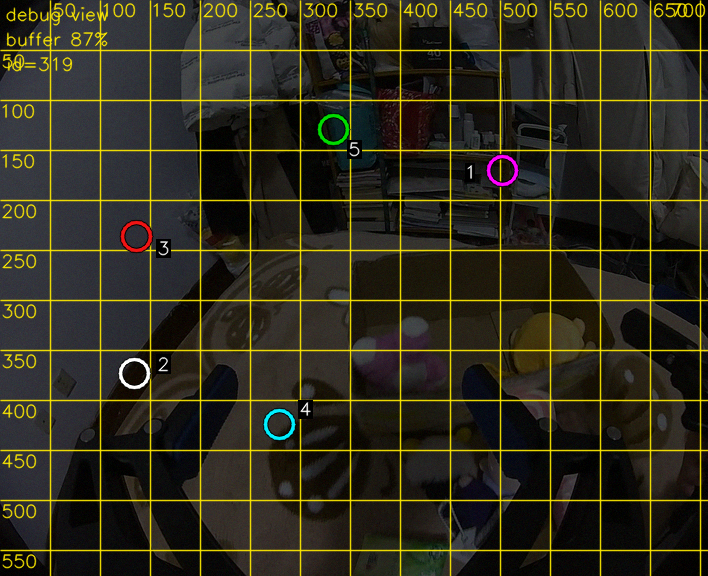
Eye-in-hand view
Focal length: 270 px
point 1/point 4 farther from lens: point 1
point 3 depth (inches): 32.0
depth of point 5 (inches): 33.8
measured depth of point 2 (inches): 32.9
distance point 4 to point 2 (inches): 40.1
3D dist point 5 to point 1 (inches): 25.6
